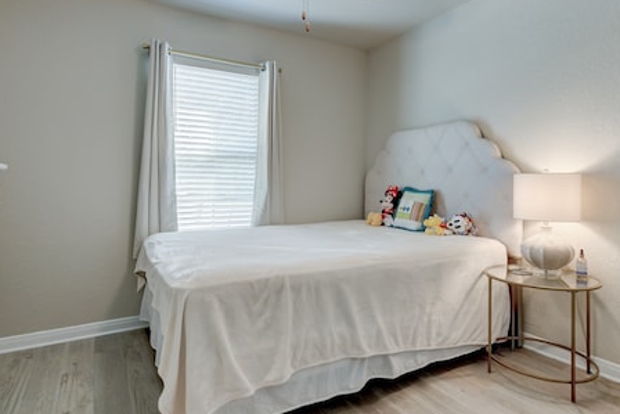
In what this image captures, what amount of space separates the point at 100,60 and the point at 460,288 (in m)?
2.89

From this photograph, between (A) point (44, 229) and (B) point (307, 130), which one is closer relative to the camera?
(A) point (44, 229)

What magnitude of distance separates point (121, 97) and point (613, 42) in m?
3.19

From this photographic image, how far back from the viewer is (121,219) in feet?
9.41

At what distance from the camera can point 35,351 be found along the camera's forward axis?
254 cm

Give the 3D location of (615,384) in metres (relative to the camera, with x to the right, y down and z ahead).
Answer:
(1.65, 0.95, 2.10)

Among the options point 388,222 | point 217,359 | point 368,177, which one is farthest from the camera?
point 368,177

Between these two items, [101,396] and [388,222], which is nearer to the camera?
[101,396]

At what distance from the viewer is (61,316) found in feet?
8.85

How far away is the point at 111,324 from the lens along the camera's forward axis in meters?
2.84

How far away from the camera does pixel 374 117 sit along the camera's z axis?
388 centimetres

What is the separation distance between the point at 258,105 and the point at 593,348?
293 centimetres

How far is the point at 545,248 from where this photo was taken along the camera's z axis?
207 centimetres

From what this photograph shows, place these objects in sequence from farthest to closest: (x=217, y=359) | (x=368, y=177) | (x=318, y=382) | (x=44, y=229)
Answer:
(x=368, y=177), (x=44, y=229), (x=318, y=382), (x=217, y=359)

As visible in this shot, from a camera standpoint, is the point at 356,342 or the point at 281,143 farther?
the point at 281,143

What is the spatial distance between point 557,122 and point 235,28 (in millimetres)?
2566

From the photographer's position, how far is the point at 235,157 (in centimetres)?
330

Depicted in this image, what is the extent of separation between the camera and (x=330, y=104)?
378cm

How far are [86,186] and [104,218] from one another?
10.2 inches

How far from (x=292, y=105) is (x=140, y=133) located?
137cm

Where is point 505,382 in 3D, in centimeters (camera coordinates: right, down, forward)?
(108, 96, 213)

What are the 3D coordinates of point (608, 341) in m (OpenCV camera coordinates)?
(1.68, 0.75, 2.17)

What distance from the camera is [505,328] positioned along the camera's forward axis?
2.49m
